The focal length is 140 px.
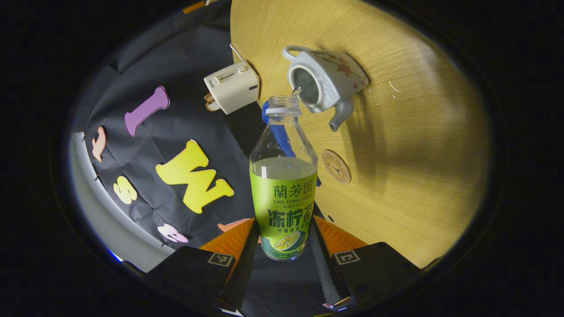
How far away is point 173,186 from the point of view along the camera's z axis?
552 millimetres

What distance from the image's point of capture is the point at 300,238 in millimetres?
116

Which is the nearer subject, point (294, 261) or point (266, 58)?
point (266, 58)

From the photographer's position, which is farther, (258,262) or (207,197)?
(258,262)

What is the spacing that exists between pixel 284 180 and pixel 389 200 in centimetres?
21.6

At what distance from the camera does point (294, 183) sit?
95mm

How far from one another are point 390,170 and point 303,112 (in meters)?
0.220

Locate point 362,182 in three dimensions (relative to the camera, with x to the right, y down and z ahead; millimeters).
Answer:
(159, 47, 243)

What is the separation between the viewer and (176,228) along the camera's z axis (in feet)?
1.970

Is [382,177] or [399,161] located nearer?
[399,161]

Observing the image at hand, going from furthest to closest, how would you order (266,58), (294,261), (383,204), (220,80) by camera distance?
1. (294,261)
2. (220,80)
3. (266,58)
4. (383,204)

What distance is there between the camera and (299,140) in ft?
0.341

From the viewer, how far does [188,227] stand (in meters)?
0.626

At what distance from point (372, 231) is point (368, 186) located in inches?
7.95

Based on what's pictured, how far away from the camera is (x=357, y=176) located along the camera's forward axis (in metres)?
0.248

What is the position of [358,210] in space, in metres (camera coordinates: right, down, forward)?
(0.203, 0.145, 0.315)

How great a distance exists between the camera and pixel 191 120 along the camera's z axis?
0.505 meters

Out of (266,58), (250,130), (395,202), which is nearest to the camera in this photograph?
(395,202)

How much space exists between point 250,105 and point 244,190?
0.447 metres

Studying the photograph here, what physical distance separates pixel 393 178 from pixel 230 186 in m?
0.620

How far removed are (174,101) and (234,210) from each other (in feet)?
2.257

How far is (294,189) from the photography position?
0.316 ft

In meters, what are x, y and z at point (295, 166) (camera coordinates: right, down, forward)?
(0.010, 0.003, 0.096)
